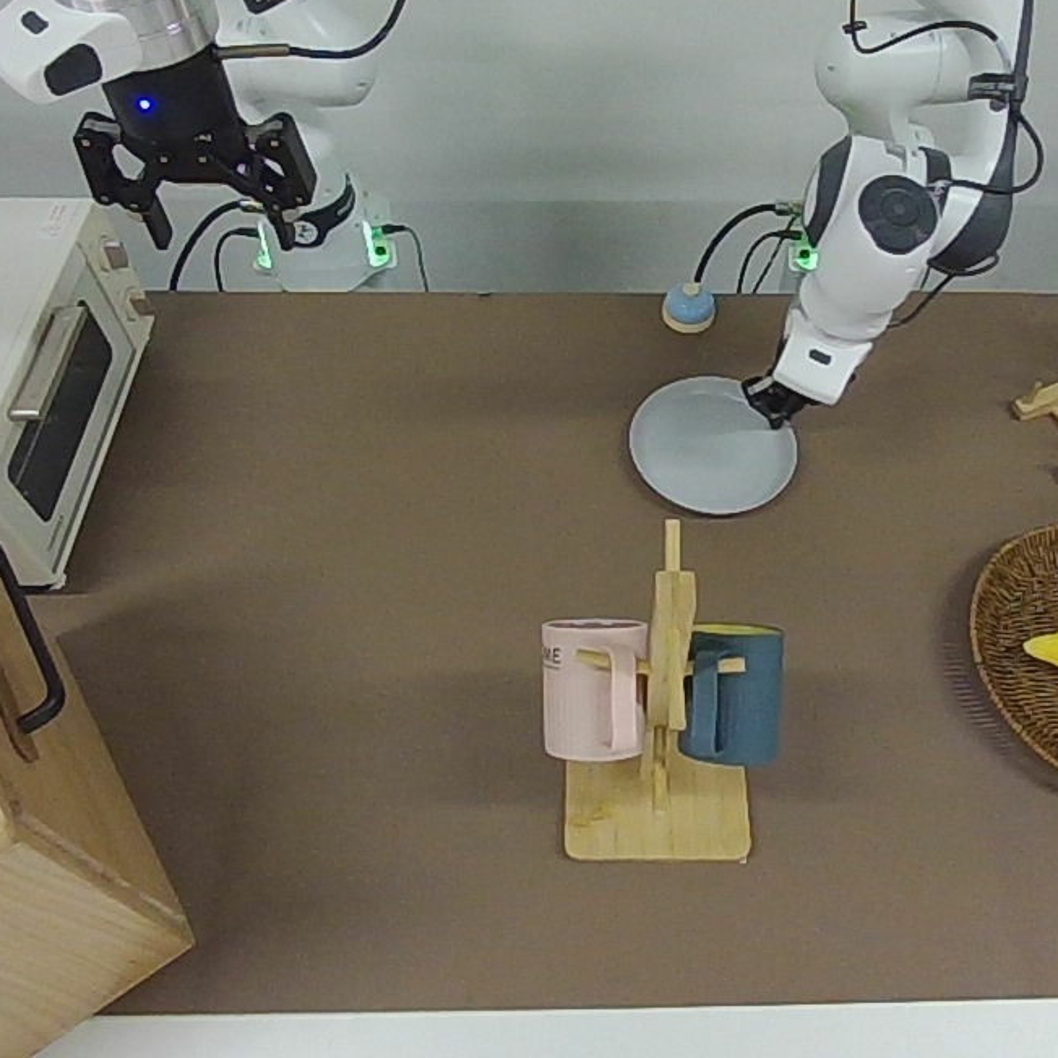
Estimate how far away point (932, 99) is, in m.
1.189
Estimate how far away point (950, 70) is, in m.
1.155
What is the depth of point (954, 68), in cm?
115.4
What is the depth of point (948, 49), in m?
1.144
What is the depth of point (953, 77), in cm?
116.3
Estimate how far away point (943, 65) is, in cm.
115.1
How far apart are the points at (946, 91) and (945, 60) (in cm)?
4.1
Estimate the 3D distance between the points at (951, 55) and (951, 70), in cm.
1.6
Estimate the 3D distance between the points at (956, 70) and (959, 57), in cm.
1.4
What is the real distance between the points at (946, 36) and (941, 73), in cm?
4.0
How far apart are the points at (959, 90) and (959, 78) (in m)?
0.018
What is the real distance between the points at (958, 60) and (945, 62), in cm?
1.5
